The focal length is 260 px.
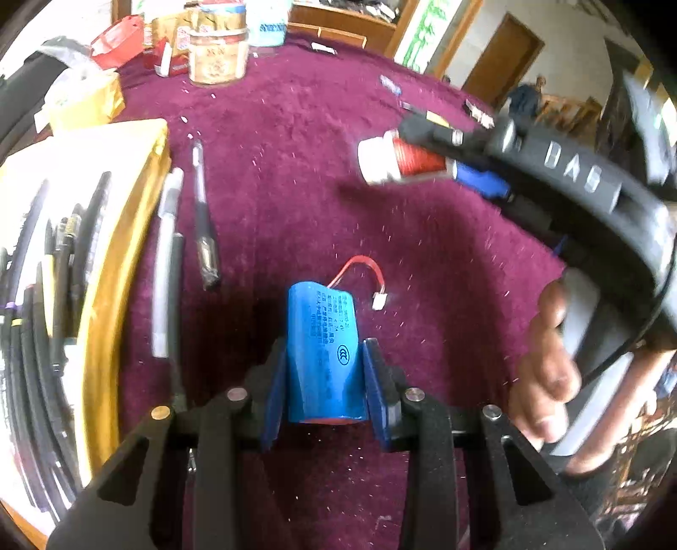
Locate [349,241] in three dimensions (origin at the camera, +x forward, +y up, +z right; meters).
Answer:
(0.185, 0.026, 0.017)

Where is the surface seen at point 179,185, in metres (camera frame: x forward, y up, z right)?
(0.165, 0.070, -0.109)

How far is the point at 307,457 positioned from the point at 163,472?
91 mm

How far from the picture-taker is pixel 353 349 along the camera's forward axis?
0.376 ft

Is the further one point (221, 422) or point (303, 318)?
point (303, 318)

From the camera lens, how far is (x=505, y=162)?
0.214ft

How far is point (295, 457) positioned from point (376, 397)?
70 mm

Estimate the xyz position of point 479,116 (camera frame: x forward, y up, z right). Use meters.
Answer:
(0.425, 0.360, 0.343)

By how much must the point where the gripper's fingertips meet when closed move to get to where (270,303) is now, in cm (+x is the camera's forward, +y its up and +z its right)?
(1.9, 2.0, -3.2)

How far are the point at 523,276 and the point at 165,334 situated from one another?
32.8 cm

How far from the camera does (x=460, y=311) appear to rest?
7.23 inches

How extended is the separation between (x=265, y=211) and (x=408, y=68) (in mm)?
620

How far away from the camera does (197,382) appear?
0.387ft

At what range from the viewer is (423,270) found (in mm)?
191

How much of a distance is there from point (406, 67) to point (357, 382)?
713 mm

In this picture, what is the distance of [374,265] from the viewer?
181 mm

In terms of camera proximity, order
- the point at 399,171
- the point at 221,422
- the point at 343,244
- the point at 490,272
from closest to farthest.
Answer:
the point at 221,422 < the point at 399,171 < the point at 343,244 < the point at 490,272

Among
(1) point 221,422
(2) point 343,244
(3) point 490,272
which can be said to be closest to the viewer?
(1) point 221,422

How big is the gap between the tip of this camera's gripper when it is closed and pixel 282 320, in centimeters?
3.1

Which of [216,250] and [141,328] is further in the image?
[216,250]

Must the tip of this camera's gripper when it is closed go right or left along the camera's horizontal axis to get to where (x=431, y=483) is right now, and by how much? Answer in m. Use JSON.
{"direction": "right", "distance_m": 0.025}

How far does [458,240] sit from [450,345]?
0.10 m

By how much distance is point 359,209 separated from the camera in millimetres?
202

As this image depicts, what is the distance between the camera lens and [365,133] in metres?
0.26

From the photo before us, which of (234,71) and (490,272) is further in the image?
(234,71)

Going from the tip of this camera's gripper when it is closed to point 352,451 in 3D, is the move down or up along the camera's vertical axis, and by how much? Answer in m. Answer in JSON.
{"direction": "down", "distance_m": 0.062}

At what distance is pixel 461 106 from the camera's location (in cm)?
45.3
